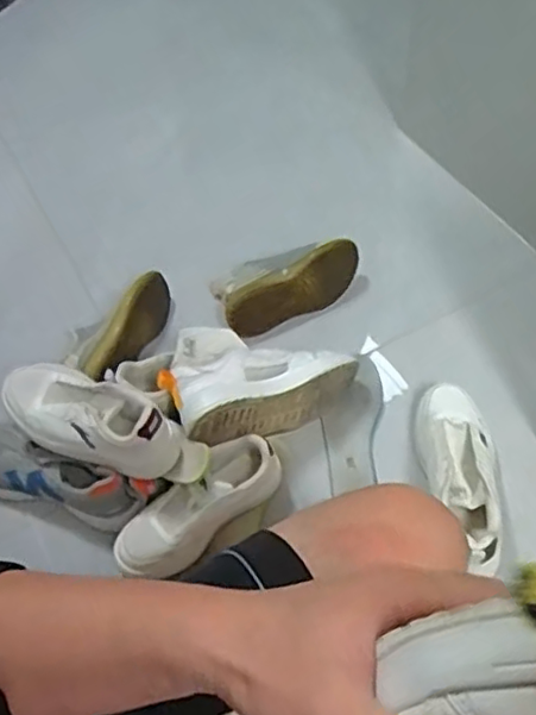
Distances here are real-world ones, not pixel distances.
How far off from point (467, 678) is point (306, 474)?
0.809 meters

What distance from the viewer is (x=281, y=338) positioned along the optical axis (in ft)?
3.931

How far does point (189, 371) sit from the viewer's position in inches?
38.61

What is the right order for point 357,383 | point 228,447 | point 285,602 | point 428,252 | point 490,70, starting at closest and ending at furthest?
point 285,602, point 228,447, point 357,383, point 428,252, point 490,70

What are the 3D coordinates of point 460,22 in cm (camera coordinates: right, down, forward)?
(38.8, -67.5, 142.2)

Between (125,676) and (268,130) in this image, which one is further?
(268,130)

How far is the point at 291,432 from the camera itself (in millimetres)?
1061

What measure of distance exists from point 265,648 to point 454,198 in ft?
4.019

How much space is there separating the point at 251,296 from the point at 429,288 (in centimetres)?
32.4

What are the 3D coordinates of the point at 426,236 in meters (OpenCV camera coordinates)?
(0.300, -0.231, 1.351)

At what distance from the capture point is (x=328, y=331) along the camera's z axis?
1206 mm

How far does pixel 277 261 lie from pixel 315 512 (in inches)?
25.80

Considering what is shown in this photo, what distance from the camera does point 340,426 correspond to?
1.071 metres

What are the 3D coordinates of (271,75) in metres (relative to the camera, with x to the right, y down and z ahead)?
(0.008, -0.635, 1.587)

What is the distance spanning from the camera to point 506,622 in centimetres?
24.1

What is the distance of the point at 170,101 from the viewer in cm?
144.0

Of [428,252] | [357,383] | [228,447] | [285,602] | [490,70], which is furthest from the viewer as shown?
[490,70]

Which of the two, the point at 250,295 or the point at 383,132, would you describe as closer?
the point at 250,295

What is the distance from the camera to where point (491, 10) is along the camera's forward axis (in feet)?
4.628

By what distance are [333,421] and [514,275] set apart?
0.443 m

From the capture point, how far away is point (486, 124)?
61.15 inches

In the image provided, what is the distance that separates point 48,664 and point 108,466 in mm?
610

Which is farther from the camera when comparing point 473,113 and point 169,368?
point 473,113
